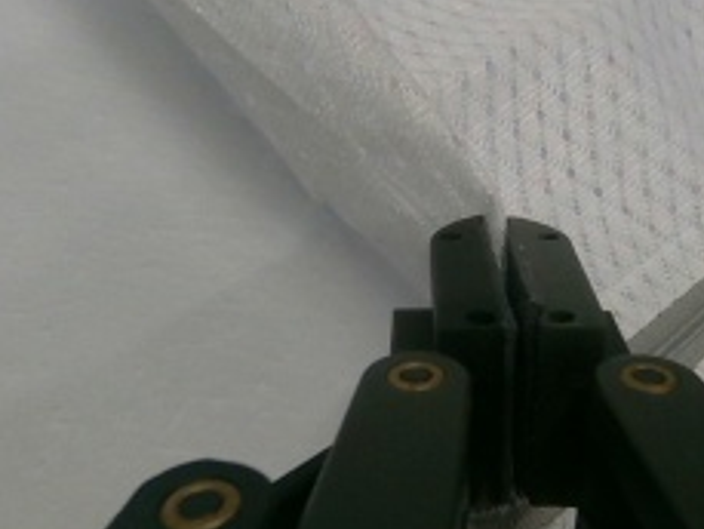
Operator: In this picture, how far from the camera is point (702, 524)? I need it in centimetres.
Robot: 5.2 centimetres
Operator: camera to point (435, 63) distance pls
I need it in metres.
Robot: 0.164 metres
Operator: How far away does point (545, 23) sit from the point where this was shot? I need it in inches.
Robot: 6.8 inches
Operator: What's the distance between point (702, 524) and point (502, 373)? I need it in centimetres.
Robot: 3.5 centimetres
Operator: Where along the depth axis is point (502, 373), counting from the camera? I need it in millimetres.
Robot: 84 millimetres
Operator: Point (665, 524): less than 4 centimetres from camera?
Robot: No
